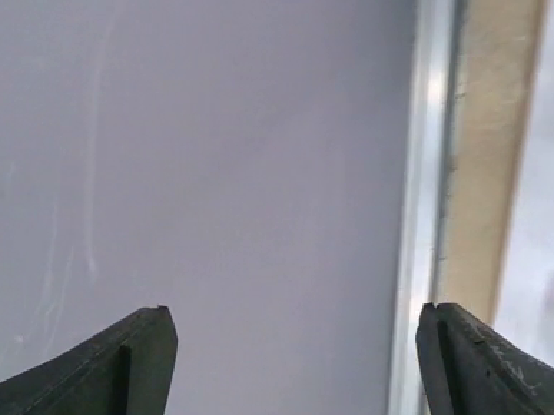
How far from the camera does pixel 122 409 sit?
0.113m

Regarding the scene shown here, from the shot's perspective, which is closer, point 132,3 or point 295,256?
point 132,3

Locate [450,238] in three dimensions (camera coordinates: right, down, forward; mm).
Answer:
(67, 12, 232)

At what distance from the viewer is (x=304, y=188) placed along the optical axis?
0.243m

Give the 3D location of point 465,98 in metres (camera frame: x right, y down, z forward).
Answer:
(0.068, -0.039, 0.216)

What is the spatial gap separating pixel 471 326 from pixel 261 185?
0.119m

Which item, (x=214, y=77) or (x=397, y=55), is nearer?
(x=214, y=77)

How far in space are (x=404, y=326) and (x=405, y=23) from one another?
0.440 feet

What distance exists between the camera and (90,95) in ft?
0.541

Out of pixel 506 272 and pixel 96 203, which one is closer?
pixel 96 203

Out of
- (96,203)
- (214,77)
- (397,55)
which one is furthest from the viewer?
(397,55)

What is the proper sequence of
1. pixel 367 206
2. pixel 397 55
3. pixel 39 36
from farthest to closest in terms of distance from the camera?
1. pixel 367 206
2. pixel 397 55
3. pixel 39 36

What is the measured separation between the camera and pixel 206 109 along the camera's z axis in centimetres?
19.7

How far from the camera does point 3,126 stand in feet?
0.499

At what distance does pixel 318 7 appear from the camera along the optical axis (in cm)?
22.3

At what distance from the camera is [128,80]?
0.564ft

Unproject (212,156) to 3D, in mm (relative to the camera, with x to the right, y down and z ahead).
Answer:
(-20, -16, 203)

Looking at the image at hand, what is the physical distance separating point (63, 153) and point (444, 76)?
0.138m

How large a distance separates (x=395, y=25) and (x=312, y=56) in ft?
0.127

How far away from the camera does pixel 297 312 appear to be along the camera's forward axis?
0.256 m

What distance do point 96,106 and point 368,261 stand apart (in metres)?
0.155

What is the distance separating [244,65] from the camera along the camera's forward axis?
0.205m

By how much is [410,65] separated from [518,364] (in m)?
0.166
